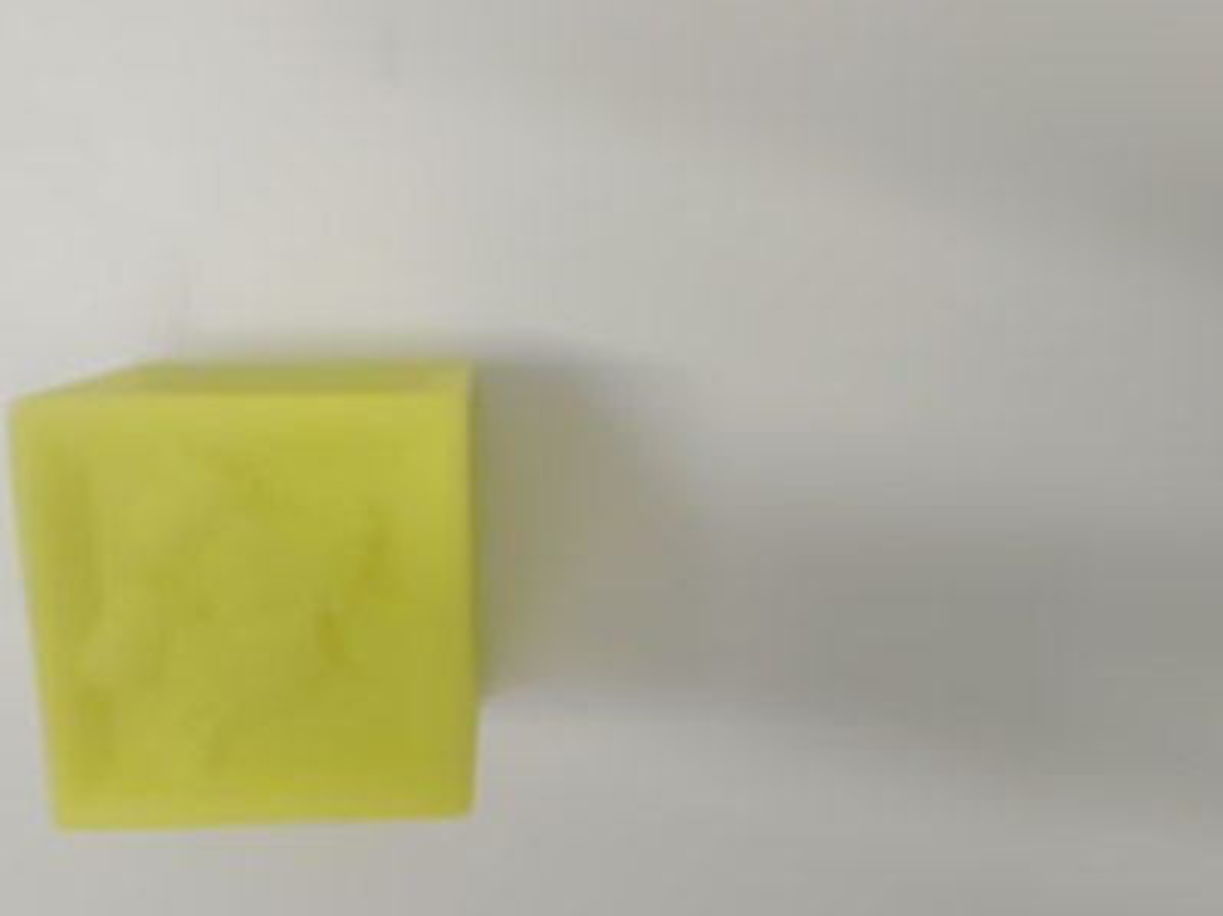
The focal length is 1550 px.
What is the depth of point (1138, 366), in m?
0.233
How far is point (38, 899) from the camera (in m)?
0.259
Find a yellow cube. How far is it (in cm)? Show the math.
Position in the image: (243, 531)
Edges: (29, 599), (470, 586)
Span in the image = √((470 − 29)² + (599 − 586)²) = 441 px
Real span ≈ 5.4 cm
Distance = focal length × real span / span in the image = 1550 × 5.4 / 441 = 19.0 cm
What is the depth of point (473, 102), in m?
0.223
